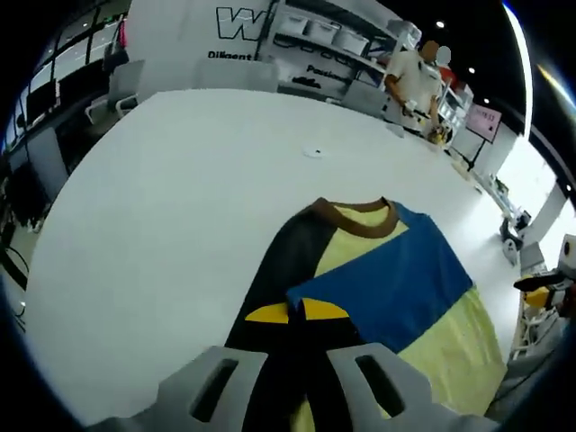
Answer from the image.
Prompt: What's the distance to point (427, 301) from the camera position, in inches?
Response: 6.2 in

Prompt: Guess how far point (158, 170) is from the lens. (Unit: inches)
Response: 8.2 in

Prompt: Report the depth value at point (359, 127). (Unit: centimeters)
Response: 62.0 cm

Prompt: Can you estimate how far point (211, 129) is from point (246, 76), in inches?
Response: 27.5 in

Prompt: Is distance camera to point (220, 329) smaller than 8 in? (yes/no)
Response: yes

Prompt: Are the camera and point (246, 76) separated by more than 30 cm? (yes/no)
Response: yes

